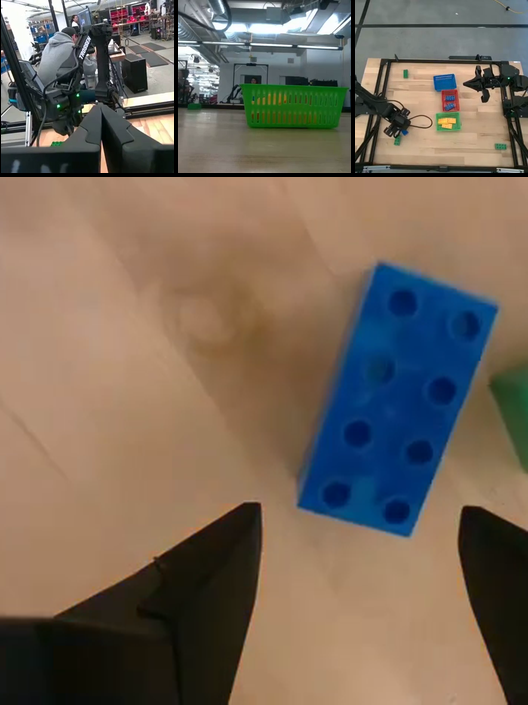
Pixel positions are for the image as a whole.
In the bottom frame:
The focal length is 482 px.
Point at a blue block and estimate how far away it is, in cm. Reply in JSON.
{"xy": [399, 397], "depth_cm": 12.1}
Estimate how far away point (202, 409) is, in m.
0.140
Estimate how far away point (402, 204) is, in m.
0.133
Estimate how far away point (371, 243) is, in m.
0.134
